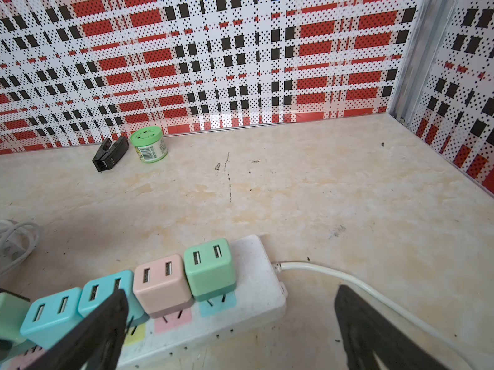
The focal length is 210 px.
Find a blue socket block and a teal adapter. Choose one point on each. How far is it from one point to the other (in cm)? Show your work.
Blue socket block: at (53, 316), depth ≈ 16.0 cm
Teal adapter: at (207, 258), depth ≈ 17.7 cm
Gap in the image plane ≈ 12.2 cm
Depth gap = 17.7 − 16.0 = 1.7 cm
Distance = √(gap in the image plane² + depth gap²) = √(12.2² + 1.7²) = 12.3 cm
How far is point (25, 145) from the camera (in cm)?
65.8
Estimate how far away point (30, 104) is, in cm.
58.1
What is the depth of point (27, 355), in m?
0.18
